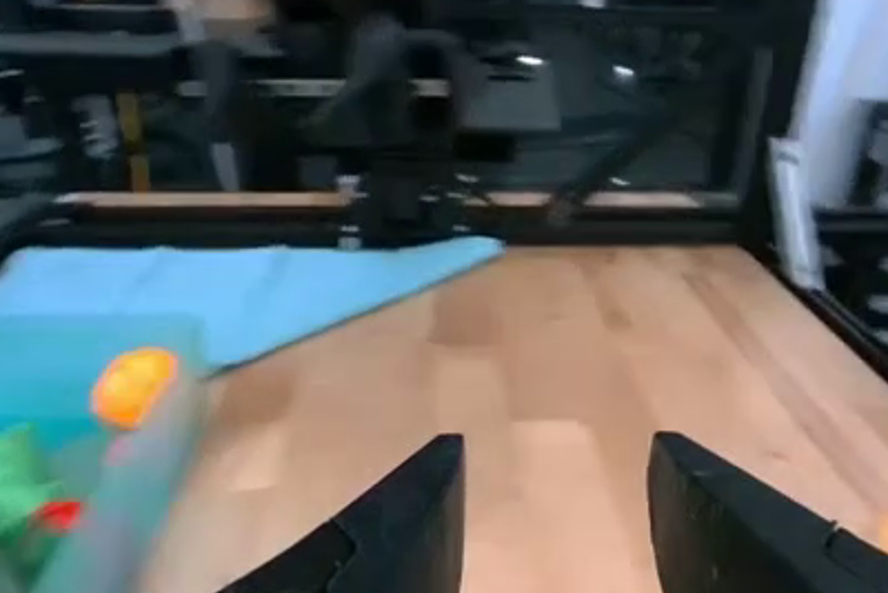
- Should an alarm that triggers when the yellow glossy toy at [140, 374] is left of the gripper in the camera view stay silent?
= no
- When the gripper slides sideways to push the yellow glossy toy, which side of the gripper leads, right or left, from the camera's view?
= left
